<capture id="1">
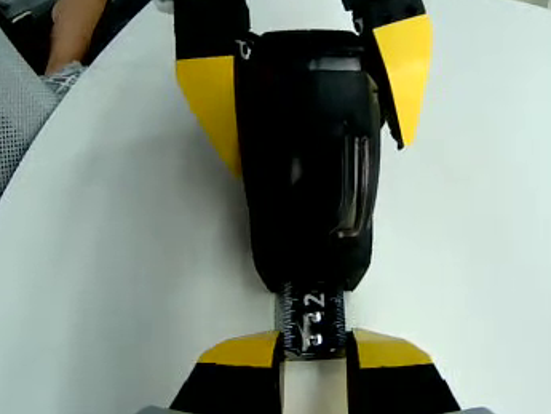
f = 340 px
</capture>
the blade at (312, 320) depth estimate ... 11.5 cm
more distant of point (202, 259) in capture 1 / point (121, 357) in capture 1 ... point (202, 259) in capture 1
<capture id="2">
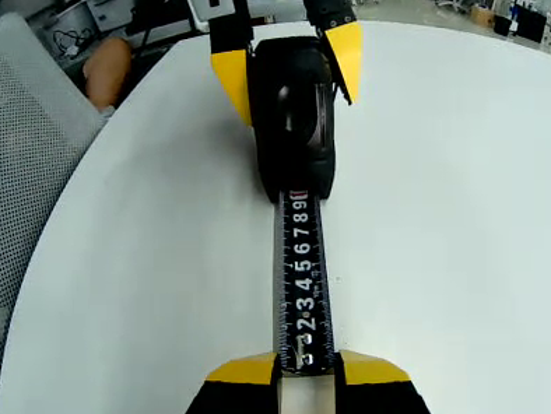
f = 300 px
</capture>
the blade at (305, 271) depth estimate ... 13.6 cm
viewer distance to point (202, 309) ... 14.6 cm
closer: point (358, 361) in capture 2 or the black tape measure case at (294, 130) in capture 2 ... point (358, 361) in capture 2
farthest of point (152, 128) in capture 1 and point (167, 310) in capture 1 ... point (152, 128) in capture 1
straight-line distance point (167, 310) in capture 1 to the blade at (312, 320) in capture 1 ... 6.6 cm
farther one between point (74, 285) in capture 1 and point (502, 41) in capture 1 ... point (502, 41) in capture 1
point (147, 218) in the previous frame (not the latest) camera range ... 17.0 cm
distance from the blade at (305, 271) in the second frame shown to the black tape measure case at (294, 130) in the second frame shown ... 7.0 cm
